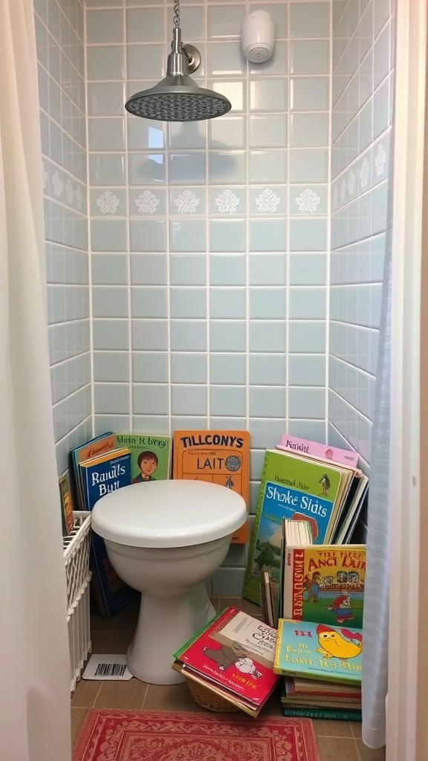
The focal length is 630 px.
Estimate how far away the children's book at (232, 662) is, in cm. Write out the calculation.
Edge pixels: (186, 643), (269, 697)
Real span ≈ 23.8 cm
Span in pixels = √((269 − 186)² + (697 − 643)²) = 99 px
Depth = focal length × real span ÷ span in pixels = 630 × 23.8 ÷ 99 = 151.5 cm
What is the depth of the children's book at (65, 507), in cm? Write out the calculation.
Edge pixels: (64, 473), (69, 534)
Real span ≈ 16.0 cm
Span in pixels = √((69 − 64)² + (534 − 473)²) = 61 px
Depth = focal length × real span ÷ span in pixels = 630 × 16.0 ÷ 61 = 165.2 cm
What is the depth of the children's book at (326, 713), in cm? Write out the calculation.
Edge pixels: (282, 711), (362, 716)
Real span ≈ 18.7 cm
Span in pixels = √((362 − 282)² + (716 − 711)²) = 80 px
Depth = focal length × real span ÷ span in pixels = 630 × 18.7 ÷ 80 = 147.3 cm
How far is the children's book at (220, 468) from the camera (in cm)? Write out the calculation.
Edge pixels: (232, 430), (232, 543)
Real span ≈ 36.3 cm
Span in pixels = 543 − 430 = 113 px
Depth = focal length × real span ÷ span in pixels = 630 × 36.3 ÷ 113 = 202.4 cm
